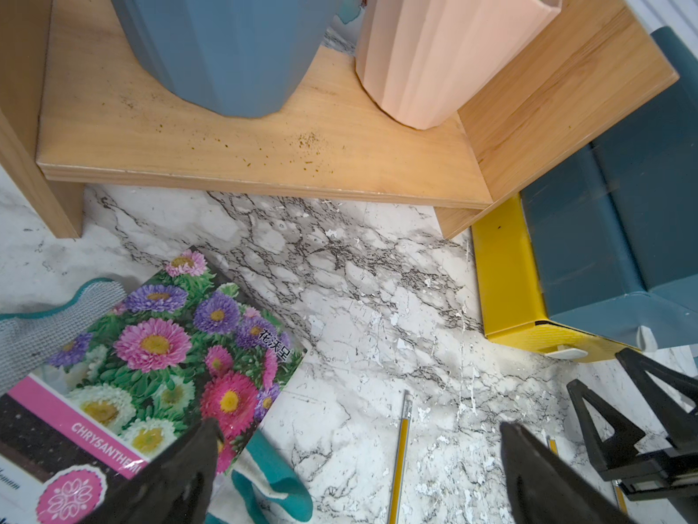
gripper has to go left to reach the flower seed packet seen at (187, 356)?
Yes.
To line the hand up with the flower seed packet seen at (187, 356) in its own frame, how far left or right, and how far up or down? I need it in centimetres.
Left: 10.6 cm, down: 4.1 cm.
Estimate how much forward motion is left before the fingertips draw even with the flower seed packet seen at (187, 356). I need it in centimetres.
8.0 cm.
